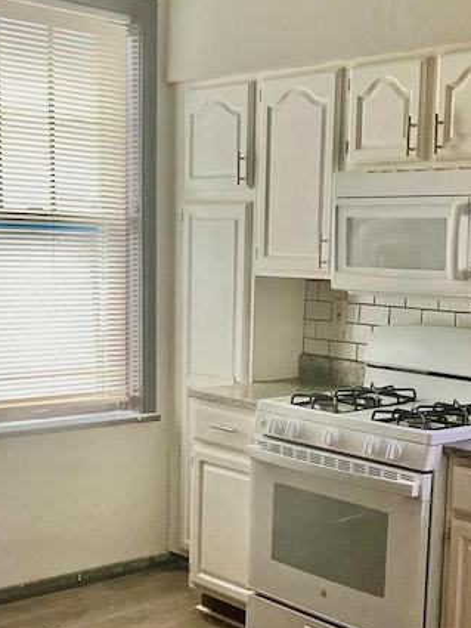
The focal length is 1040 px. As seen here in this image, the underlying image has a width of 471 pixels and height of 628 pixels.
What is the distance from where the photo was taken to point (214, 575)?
3.82 m

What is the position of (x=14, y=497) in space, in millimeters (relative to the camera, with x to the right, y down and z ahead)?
(-853, 705, 3966)

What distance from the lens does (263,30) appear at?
155 inches

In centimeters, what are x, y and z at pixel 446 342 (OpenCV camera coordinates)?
(73, 10, 355)

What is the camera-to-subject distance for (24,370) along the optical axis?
13.1ft

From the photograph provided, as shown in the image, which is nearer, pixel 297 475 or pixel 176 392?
pixel 297 475

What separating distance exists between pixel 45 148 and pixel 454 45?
62.9 inches

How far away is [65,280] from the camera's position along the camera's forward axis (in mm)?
4110

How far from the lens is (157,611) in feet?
12.8

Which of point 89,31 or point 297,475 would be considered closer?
point 297,475

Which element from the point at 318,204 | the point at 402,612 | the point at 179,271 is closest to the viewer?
the point at 402,612

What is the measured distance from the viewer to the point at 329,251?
3.61 metres

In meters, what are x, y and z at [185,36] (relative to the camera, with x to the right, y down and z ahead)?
(-0.20, -1.09, 4.27)

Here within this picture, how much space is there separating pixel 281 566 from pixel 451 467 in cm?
75

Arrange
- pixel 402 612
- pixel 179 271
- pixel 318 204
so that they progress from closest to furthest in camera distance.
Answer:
pixel 402 612 < pixel 318 204 < pixel 179 271

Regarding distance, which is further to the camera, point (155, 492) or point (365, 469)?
point (155, 492)

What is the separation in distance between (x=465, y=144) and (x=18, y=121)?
1.68 meters

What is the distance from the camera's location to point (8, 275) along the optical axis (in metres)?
3.94

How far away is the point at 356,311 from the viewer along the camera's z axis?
4012 millimetres

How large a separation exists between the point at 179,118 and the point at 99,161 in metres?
0.40

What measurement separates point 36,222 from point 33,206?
6cm

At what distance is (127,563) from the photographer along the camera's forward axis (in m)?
4.34

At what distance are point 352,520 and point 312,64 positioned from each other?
162 centimetres
